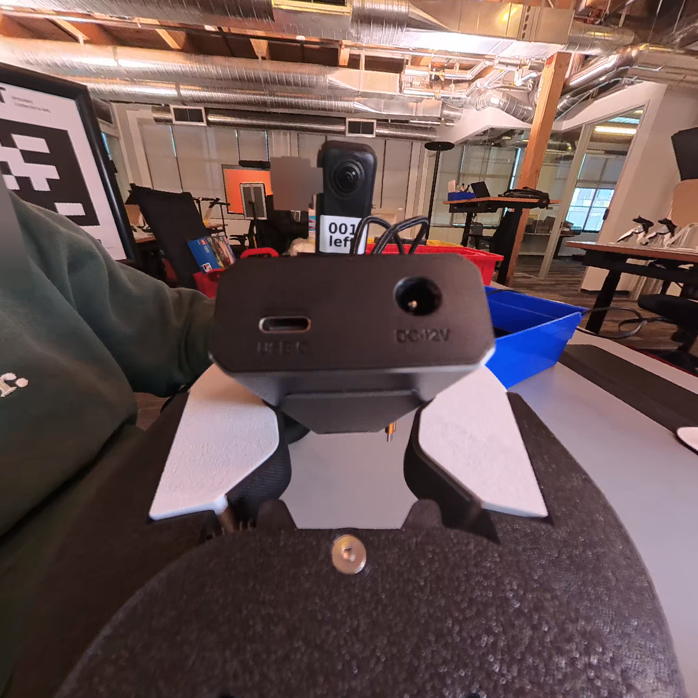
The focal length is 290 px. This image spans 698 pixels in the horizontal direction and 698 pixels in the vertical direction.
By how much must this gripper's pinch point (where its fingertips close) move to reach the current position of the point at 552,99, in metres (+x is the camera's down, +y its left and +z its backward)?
(-3.037, -2.478, -3.429)

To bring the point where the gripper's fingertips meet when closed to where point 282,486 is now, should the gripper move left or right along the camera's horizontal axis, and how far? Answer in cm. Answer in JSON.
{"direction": "left", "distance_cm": 1.7}

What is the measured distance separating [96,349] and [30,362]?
0.199 feet

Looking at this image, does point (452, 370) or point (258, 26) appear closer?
point (452, 370)

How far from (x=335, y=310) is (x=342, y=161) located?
206 mm

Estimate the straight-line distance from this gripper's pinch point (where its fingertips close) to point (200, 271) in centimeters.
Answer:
109.5

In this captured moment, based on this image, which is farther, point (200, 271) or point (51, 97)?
point (200, 271)

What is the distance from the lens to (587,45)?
3056 mm

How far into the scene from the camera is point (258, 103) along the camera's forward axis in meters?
4.951

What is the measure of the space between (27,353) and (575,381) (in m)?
0.629

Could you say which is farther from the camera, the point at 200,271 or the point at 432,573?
the point at 200,271

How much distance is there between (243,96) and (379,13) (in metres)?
3.070

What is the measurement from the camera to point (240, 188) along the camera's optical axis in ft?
9.183

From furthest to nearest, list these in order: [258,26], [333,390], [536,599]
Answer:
[258,26]
[333,390]
[536,599]

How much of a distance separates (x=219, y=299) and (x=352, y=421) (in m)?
0.062

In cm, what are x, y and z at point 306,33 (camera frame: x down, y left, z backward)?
(-307.6, 41.6, -285.3)

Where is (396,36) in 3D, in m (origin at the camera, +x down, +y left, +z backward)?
(-3.137, -0.472, -2.936)

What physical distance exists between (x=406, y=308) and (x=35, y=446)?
253mm

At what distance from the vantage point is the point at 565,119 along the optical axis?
4.783 metres

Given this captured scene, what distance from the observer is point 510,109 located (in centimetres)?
449.1

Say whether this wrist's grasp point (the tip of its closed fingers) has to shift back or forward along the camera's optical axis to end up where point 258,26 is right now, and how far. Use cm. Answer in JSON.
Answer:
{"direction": "forward", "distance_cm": 268.4}

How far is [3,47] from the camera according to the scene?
12.217 ft

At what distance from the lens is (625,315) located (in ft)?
11.483

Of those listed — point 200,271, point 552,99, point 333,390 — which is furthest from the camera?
point 552,99

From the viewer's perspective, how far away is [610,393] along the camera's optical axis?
0.427 metres

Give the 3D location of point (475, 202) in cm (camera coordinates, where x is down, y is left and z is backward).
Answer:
(-161.1, -138.7, -321.6)

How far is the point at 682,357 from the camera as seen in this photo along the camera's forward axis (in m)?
1.976
